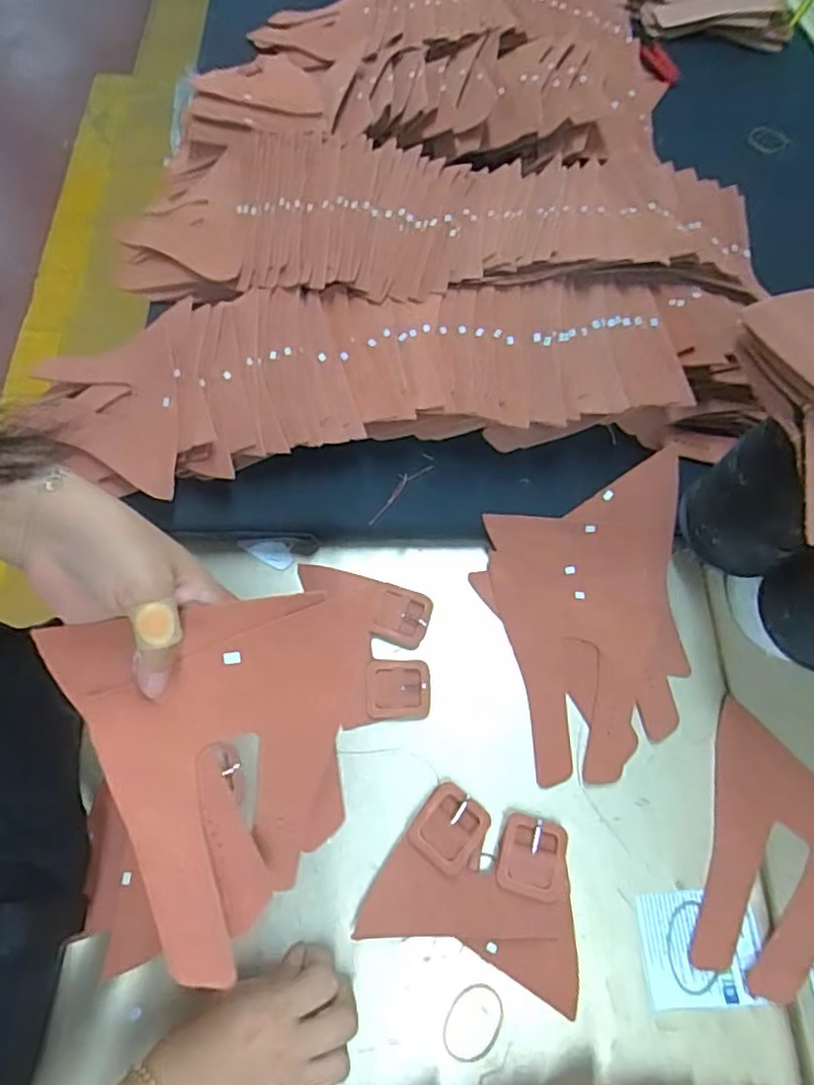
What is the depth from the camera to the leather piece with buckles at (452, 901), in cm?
46.4
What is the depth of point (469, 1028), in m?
0.436
